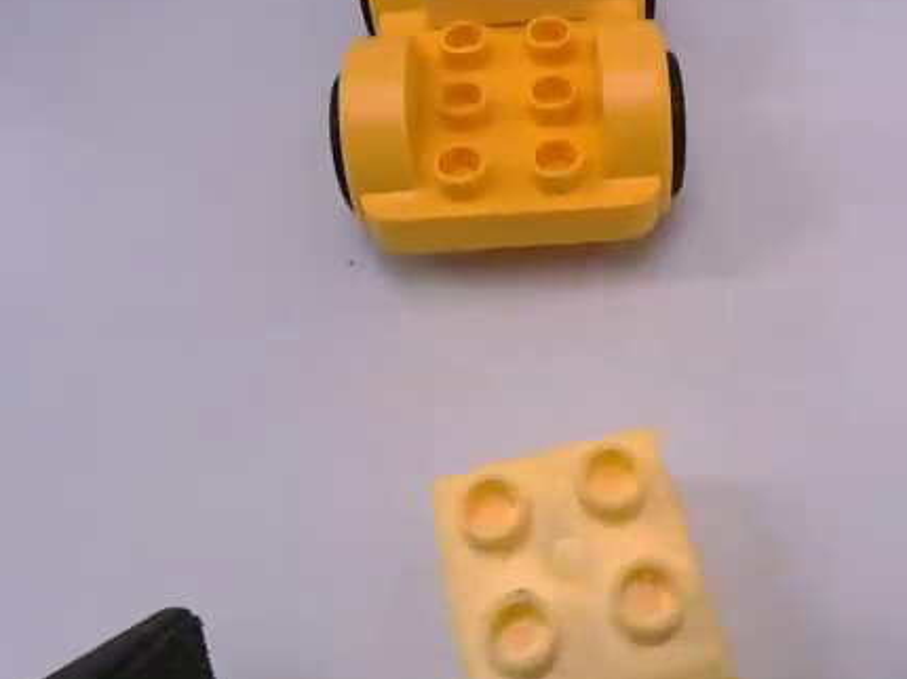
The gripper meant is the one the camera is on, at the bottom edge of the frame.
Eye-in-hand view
**What is the forward (approach-axis) distance from the jaw tips to the black wheel at (338, 150)? Report lengths in centimetres. Roughly is fine.**
About 7cm, forward only.

**To aim at the black wheel at (338, 150), where should the TCP go, across and up or down? Report lengths in centimetres. Roughly is fine.**
Move the gripper 4cm left and 4cm up.

**Find the depth of the block at (585, 625). Report lengths in centimetres. Roughly is fine.**
That's 10cm.

